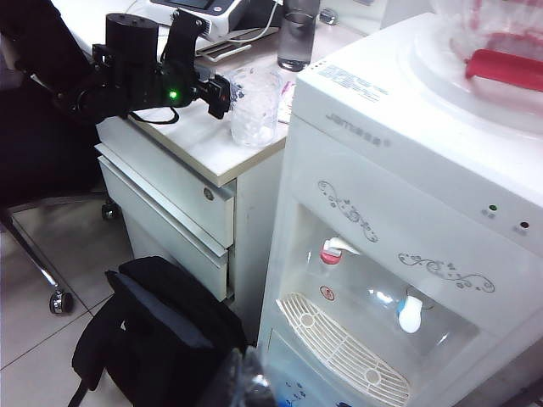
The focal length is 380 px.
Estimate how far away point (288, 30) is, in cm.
75.9
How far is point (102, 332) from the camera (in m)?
0.841
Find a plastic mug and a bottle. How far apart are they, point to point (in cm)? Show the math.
Plastic mug: at (255, 106), depth ≈ 56.6 cm
Bottle: at (298, 38), depth ≈ 76.0 cm
Offset in the image plane ≈ 19.5 cm
Depth offset = 76.0 - 56.6 = 19.4 cm
Straight-line distance = √(offset in the image plane² + depth offset²) = √(19.5² + 19.4²) = 27.5 cm
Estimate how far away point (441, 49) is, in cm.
37.8
